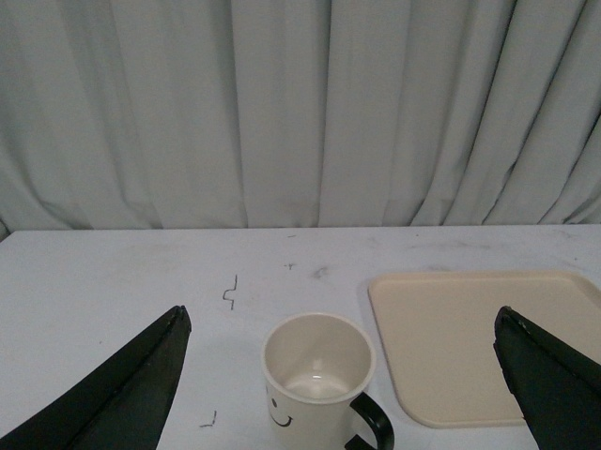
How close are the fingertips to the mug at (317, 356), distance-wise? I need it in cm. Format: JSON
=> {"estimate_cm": 29.4}
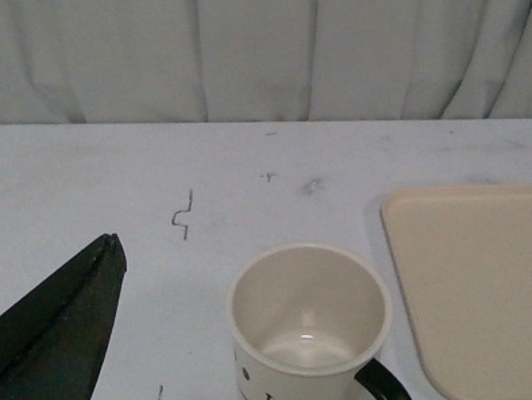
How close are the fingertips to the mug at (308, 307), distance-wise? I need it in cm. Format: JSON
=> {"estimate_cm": 29.4}
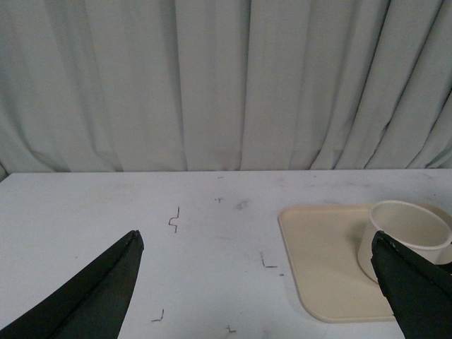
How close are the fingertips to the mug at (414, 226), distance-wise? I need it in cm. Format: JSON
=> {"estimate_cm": 38.5}
